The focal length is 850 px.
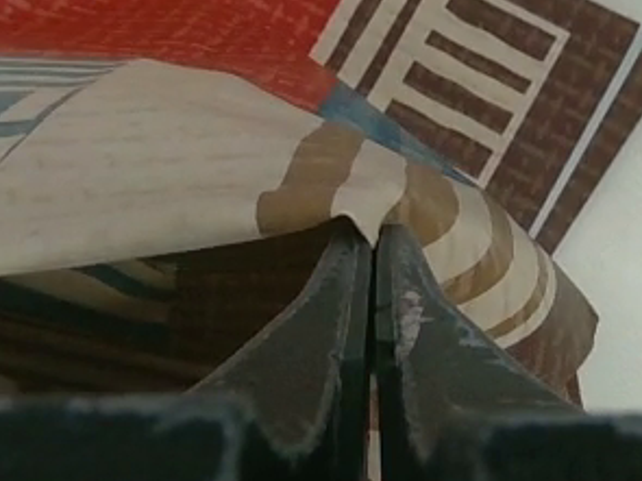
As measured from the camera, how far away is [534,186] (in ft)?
1.31

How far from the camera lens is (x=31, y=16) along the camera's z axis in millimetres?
407

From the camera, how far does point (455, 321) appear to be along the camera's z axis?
0.10m

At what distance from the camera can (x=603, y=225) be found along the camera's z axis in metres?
0.40

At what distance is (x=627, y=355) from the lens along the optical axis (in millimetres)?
394

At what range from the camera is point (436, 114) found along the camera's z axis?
1.330ft

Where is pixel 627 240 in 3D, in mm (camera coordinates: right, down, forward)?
(145, 0, 394)

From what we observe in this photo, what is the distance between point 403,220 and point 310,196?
1.8 cm

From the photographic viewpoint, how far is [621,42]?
0.39 m

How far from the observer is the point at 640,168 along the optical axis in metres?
0.39

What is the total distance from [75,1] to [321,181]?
0.30 metres

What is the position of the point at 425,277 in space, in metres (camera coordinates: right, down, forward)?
(0.014, 0.005, 0.116)

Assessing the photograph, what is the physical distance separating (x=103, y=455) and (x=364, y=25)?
1.292ft

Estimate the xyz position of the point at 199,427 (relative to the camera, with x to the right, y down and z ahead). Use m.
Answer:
(-0.005, 0.007, 0.035)

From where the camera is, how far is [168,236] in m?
0.16
